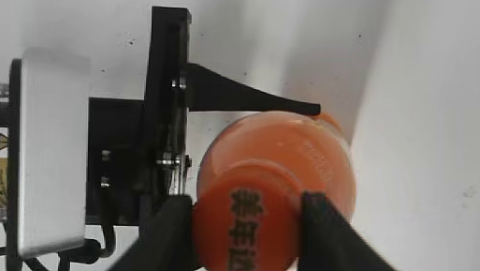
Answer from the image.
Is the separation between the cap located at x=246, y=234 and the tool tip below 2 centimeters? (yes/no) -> yes
